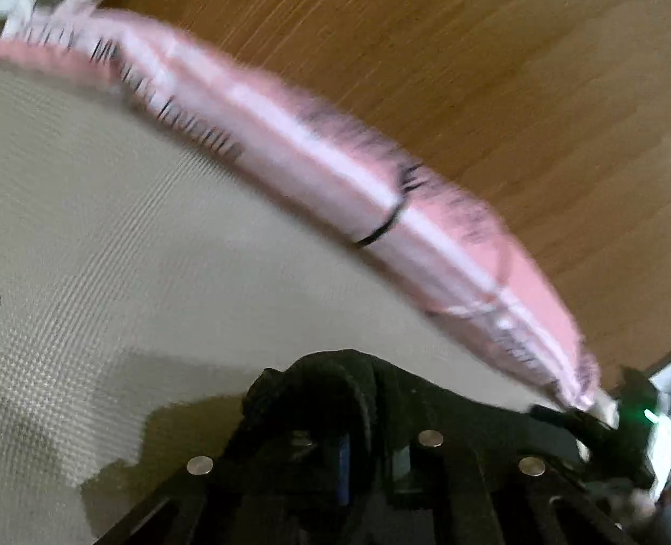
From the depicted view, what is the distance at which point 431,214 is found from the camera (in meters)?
0.274

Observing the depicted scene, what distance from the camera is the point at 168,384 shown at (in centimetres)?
13.6

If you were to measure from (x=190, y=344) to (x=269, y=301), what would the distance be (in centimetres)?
6.3

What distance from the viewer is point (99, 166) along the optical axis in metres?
0.163

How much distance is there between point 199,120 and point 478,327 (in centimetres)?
32.5

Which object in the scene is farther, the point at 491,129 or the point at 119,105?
the point at 491,129

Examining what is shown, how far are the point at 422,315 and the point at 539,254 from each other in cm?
32.6

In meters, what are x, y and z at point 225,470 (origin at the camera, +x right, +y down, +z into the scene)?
(-0.027, 0.046, 0.065)

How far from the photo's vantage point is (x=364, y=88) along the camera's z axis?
0.361m

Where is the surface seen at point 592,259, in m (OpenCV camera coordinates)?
(0.472, -0.030, 0.477)

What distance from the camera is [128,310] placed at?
14.1cm

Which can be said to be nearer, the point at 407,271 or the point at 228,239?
the point at 228,239

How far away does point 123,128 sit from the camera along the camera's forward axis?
7.42 inches

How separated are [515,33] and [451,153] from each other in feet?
0.630

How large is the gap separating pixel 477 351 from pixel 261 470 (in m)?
0.348

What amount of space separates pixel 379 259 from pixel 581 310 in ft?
1.873

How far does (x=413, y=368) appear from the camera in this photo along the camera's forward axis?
0.265 meters

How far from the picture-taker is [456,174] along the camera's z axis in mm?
427

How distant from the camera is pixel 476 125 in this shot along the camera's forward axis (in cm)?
37.2

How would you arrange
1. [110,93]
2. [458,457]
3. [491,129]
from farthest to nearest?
1. [491,129]
2. [110,93]
3. [458,457]

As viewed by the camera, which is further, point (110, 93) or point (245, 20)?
point (245, 20)

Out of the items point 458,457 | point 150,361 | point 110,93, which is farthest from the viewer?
point 110,93

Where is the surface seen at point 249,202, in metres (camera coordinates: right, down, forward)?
(-0.065, -0.053, 0.239)
